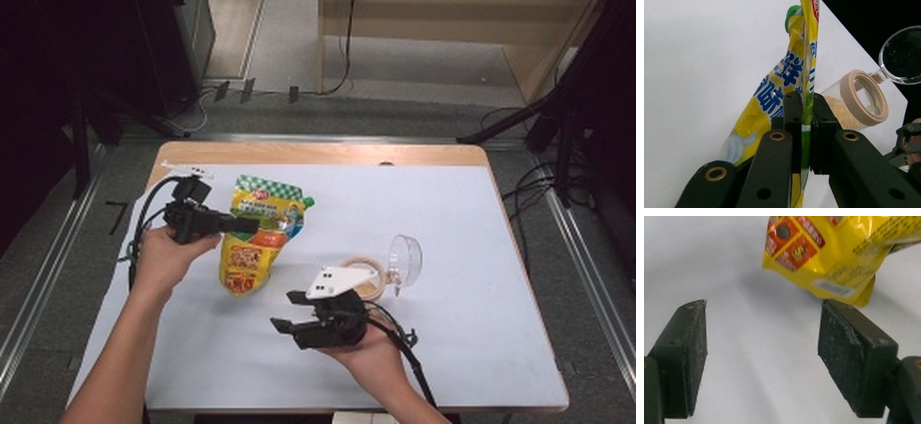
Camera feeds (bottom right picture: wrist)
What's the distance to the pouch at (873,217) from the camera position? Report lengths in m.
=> 0.143 metres.
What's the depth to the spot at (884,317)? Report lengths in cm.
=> 22.2 centimetres.
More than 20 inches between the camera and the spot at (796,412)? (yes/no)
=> No.
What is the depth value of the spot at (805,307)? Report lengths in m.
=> 0.233 metres.
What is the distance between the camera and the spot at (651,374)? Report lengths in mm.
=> 62 millimetres.
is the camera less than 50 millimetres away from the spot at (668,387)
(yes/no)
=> No.
